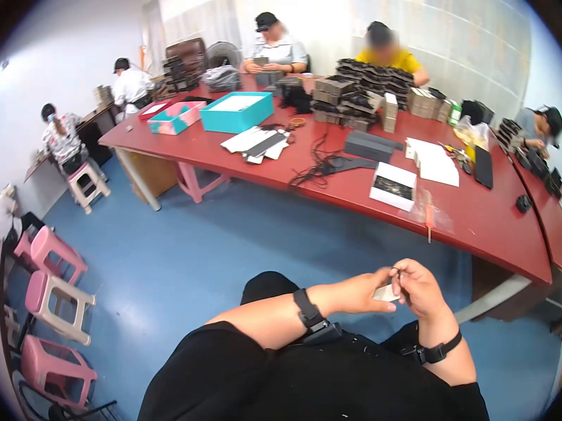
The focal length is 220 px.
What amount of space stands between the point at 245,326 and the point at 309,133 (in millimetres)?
550

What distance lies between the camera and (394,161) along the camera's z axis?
512mm

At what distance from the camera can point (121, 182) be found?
1704 millimetres

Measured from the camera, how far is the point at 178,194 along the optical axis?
1.625 metres

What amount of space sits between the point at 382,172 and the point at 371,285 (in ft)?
0.880

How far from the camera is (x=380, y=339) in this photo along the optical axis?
2.605 feet

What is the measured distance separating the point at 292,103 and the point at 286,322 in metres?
0.788

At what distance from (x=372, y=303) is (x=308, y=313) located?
11.7 cm

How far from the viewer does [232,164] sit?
1.809 feet

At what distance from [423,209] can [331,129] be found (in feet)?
1.257

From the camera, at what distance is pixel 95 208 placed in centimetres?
143.0

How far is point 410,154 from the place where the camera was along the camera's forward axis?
1.726 feet

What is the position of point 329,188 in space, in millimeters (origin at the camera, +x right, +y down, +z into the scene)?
(105, -48, 459)

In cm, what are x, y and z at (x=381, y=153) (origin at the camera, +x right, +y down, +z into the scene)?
(27.1, -15.5, 52.4)

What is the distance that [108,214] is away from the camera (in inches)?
56.03

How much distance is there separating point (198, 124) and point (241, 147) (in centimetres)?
34.1

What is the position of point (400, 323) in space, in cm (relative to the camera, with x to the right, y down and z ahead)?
(62.3, 57.6, 87.6)

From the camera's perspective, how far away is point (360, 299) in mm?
327
